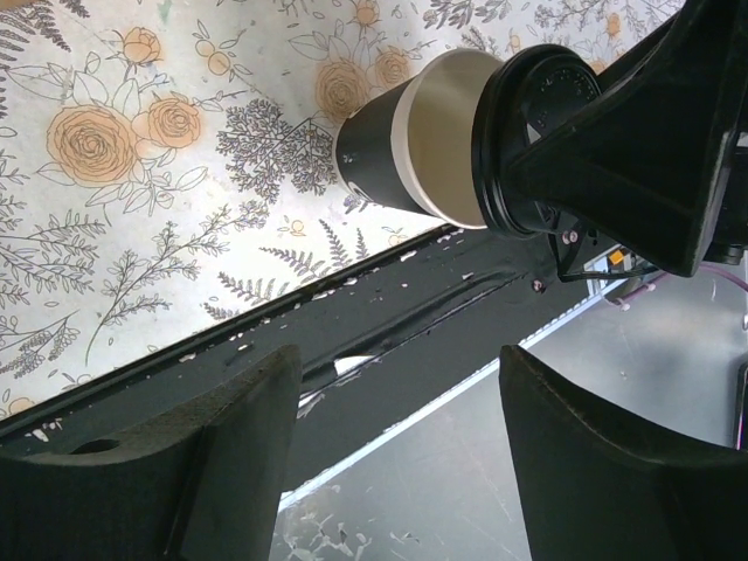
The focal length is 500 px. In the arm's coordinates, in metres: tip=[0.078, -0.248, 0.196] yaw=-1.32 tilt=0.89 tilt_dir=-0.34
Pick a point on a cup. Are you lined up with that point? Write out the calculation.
Cup: at (404, 137)
Where the gripper would land if lowered vertically: (228, 273)
Offset right in the image ≈ 0.054 m
Offset up in the image ≈ 0.072 m
Image right, in the arm's axes = (cos(yaw), sin(yaw)) = (cos(-1.32), sin(-1.32)) = (0.248, -0.969)
Image up, in the arm's axes = (-sin(yaw), cos(yaw)) = (0.969, 0.248)
Move = offset right * image right + offset up * image up = 0.054 * (0.248, -0.969) + 0.072 * (0.969, 0.248) = (0.083, -0.034) m
New position = tip + move = (0.078, -0.248) + (0.083, -0.034) = (0.161, -0.282) m
Length of the move = sqrt(0.083^2 + (-0.034)^2) = 0.090 m
Lined up (within 0.02 m)? 0.090 >= 0.02, so no
